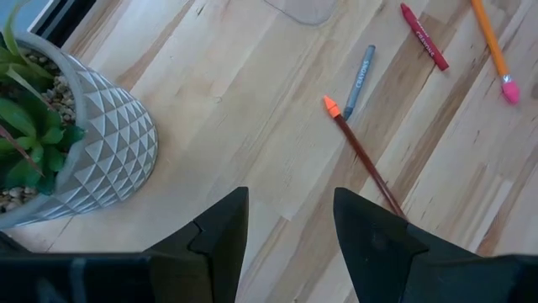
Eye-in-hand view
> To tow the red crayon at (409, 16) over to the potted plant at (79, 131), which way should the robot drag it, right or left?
left
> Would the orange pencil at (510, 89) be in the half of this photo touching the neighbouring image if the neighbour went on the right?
yes
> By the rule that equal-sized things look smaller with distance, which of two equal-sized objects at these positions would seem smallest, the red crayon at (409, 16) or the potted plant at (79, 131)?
the red crayon
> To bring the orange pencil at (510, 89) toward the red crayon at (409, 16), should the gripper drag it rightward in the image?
no
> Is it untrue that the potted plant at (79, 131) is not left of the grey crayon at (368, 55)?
yes
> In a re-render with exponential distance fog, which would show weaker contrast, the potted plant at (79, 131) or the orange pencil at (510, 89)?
the orange pencil
